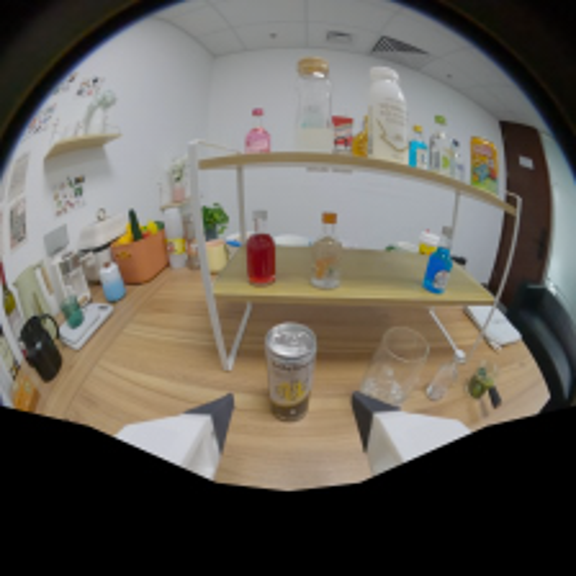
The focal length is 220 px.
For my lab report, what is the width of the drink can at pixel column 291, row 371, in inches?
~1.8 in.
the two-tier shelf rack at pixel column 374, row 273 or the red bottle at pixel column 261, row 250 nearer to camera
The red bottle.
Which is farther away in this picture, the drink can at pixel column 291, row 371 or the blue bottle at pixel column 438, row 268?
The blue bottle.
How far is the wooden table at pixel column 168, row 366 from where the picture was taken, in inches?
~14.2 in.
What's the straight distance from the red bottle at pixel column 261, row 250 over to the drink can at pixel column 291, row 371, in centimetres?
~15.0 cm.
